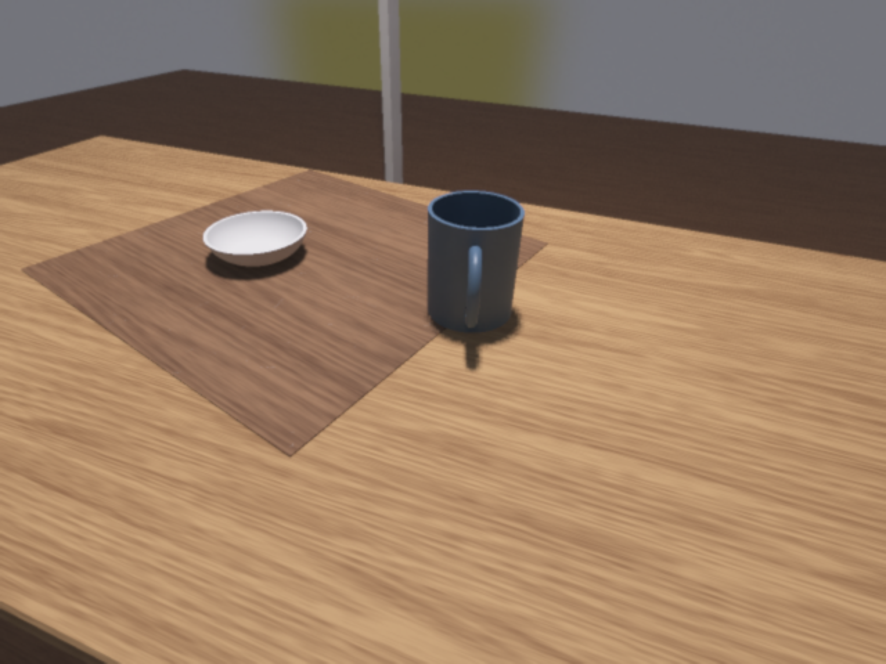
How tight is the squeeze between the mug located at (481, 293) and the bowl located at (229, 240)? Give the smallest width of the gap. Approx. 14.5 cm.
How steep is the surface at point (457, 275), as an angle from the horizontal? Approx. 90°.
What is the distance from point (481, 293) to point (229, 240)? Approx. 29.5 cm.
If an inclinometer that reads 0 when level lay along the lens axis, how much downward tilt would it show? Approx. 37°.
